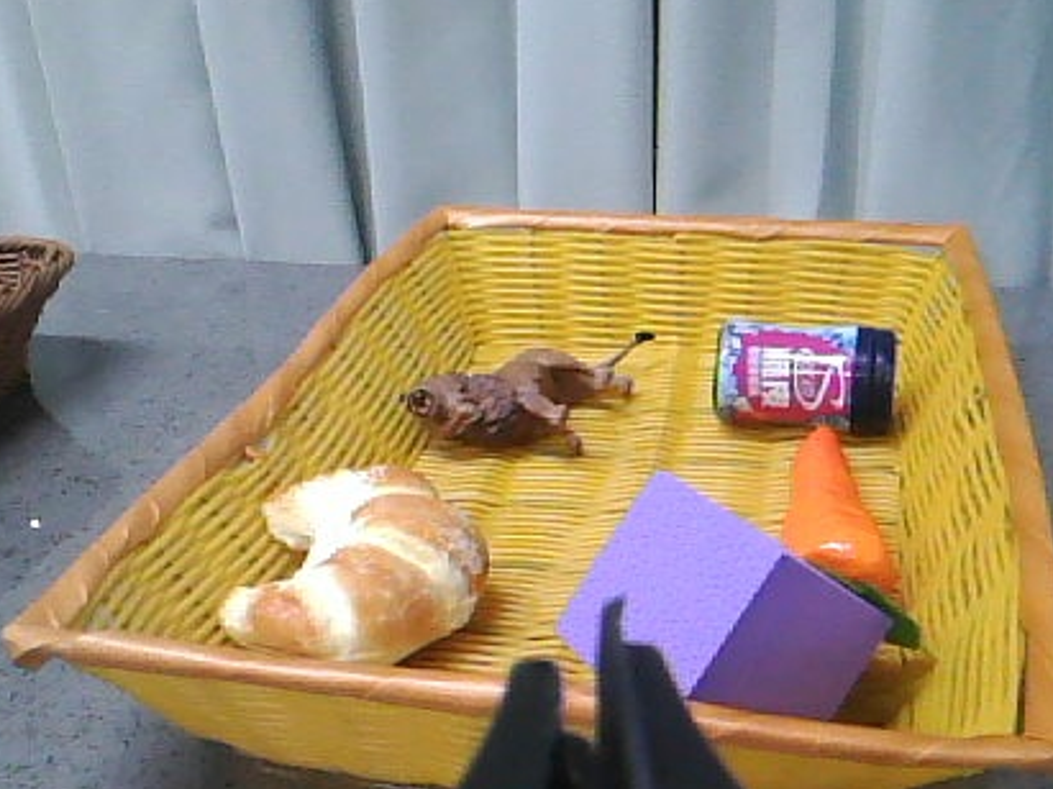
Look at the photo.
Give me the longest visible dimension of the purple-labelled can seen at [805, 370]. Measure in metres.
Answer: 0.077 m
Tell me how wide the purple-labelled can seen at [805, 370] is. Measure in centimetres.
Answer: 4.4 cm
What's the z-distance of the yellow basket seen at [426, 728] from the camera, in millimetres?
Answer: 342 mm
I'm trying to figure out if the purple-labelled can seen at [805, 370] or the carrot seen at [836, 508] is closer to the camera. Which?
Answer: The carrot
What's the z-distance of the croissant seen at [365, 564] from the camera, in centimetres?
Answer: 40.7 cm
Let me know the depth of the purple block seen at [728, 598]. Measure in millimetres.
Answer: 342 mm
